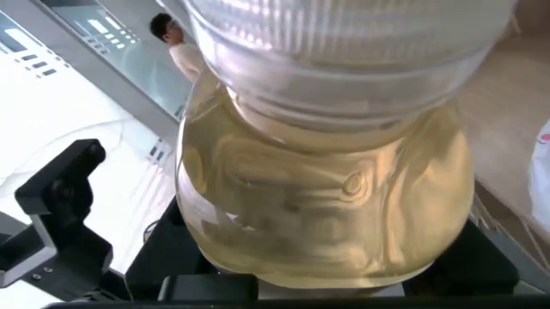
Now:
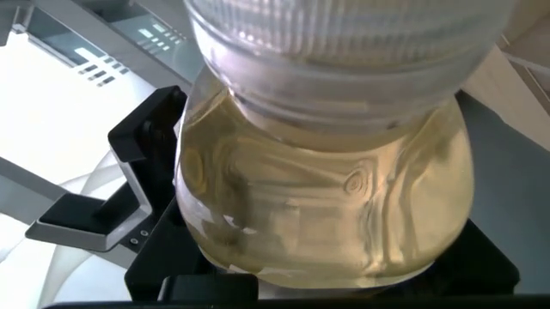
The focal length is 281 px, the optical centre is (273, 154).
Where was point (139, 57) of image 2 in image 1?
[82, 53]
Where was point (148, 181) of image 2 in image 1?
[52, 226]
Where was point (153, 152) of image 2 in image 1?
[58, 205]
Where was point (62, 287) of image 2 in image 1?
out of view
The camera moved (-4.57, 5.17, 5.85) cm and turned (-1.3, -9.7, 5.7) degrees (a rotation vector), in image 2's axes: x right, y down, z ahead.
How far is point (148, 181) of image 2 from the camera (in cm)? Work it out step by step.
Match in image 1: (52, 226)
Lens distortion: small
Corrected for the turn = (52, 226) rotated by (1.3, 9.7, -5.7) degrees = (128, 229)
Parallax in y = 229 - 181 = 48 px
Pixels from centre = 229 - 154 = 75 px
Depth = (focal length * move down - pixels from centre * move ahead) / parallax = (281 * 5.17 - 75 * 5.85) / 48 = (1452.77 - 438.75) / 48 = 1014.02 / 48 = 21.1 cm
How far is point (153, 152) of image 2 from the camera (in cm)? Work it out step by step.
Match in image 1: (58, 205)
Lens distortion: small
Corrected for the turn = (58, 205) rotated by (1.3, 9.7, -5.7) degrees = (131, 210)
Parallax in y = 210 - 152 = 58 px
Pixels from centre = 210 - 154 = 56 px
Depth = (focal length * move down - pixels from centre * move ahead) / parallax = (281 * 5.17 - 56 * 5.85) / 58 = (1452.77 - 327.6) / 58 = 1125.17 / 58 = 19.4 cm
